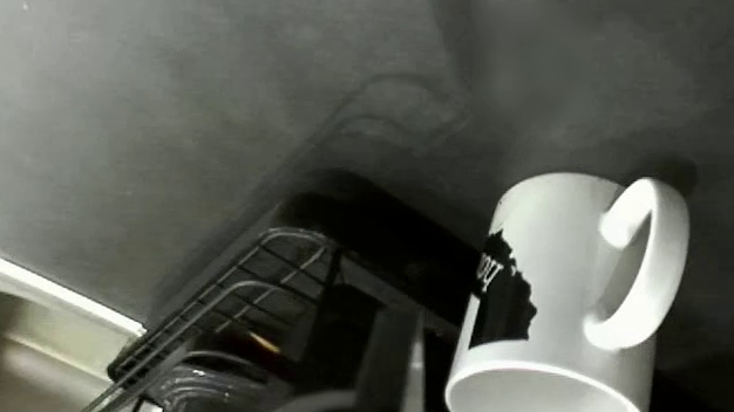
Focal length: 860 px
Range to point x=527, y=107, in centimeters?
37
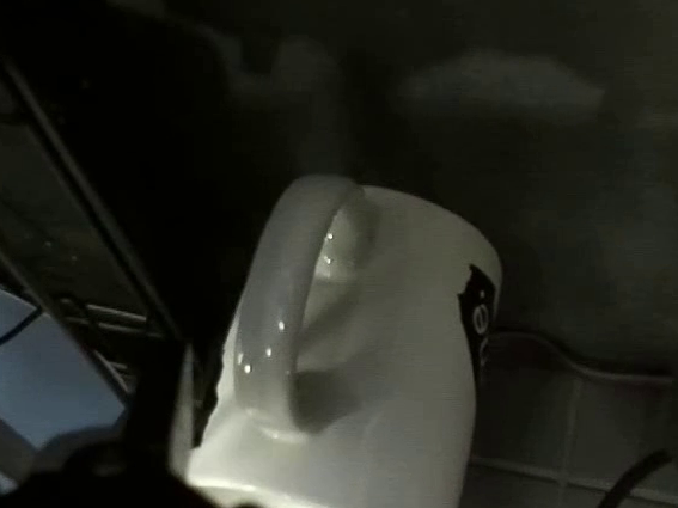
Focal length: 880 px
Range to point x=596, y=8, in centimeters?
21
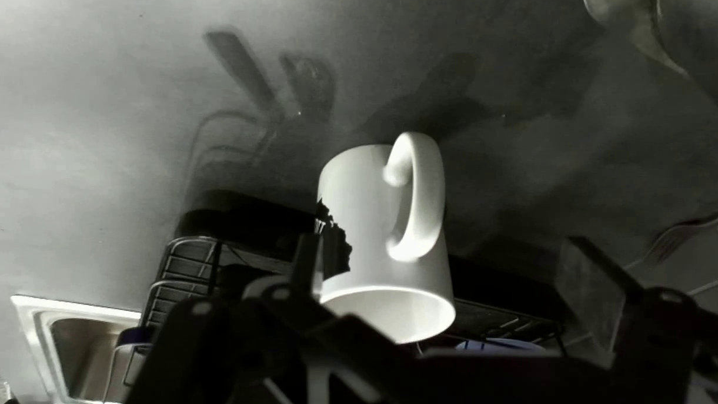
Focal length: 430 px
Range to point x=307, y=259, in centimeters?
13
